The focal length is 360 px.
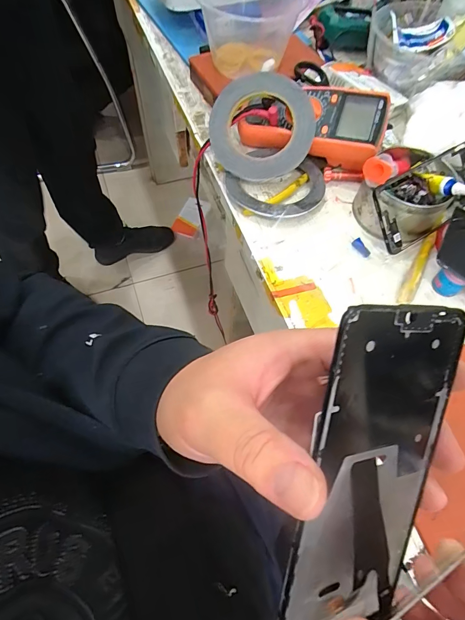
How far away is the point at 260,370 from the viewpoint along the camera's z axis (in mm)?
181

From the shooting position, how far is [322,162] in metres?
0.472

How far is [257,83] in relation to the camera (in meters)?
0.430

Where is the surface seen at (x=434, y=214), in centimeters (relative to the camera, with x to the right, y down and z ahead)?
(21.7, -10.3, 39.1)

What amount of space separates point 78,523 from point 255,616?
0.660 ft

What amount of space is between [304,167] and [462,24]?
345 mm

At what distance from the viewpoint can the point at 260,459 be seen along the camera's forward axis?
0.137m

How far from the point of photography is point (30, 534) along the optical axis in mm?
202

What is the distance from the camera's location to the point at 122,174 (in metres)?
1.605

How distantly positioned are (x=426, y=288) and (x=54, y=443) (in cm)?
38.6

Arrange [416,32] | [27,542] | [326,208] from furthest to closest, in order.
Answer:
[416,32], [326,208], [27,542]

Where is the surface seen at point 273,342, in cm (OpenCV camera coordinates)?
(2.1, 1.7, 18.9)

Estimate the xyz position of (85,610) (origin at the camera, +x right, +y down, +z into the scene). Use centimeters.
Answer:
(-8.7, 17.8, 21.5)

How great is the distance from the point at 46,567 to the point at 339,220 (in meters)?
0.419

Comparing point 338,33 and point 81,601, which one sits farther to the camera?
point 338,33

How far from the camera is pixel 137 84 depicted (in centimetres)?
123.0

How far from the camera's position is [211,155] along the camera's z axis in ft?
1.586

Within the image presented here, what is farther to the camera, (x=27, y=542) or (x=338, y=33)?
(x=338, y=33)

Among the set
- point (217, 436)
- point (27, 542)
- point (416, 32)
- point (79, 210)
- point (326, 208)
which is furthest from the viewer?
point (79, 210)

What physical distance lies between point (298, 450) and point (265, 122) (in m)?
0.441

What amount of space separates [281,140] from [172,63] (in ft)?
0.933

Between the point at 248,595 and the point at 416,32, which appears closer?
the point at 248,595

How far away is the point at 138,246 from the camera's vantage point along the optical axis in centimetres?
134.2
